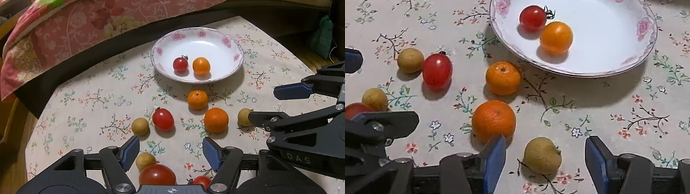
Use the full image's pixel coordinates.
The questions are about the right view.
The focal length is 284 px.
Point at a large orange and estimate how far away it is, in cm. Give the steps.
Location: (493, 120)
Endpoints: (471, 125), (515, 117)
Size in pixels = √((515 - 471)² + (125 - 117)²) = 45 px
Real size ≈ 3.7 cm
Depth = focal length × real size / size in pixels = 284 × 3.7 / 45 = 23.4 cm
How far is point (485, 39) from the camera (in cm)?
30.5
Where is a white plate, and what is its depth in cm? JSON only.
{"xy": [640, 55], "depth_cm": 26.8}
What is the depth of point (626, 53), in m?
0.290
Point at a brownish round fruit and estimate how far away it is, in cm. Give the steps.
Location: (542, 155)
Endpoints: (526, 147), (560, 164)
Size in pixels = √((560 - 526)² + (164 - 147)²) = 38 px
Real size ≈ 3.0 cm
Depth = focal length × real size / size in pixels = 284 × 3.0 / 38 = 22.4 cm
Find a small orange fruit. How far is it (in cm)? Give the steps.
Location: (556, 38)
Endpoints: (548, 56), (563, 22)
Size in pixels = √((563 - 548)² + (56 - 22)²) = 37 px
Real size ≈ 3.6 cm
Depth = focal length × real size / size in pixels = 284 × 3.6 / 37 = 27.6 cm
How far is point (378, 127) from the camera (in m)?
0.125
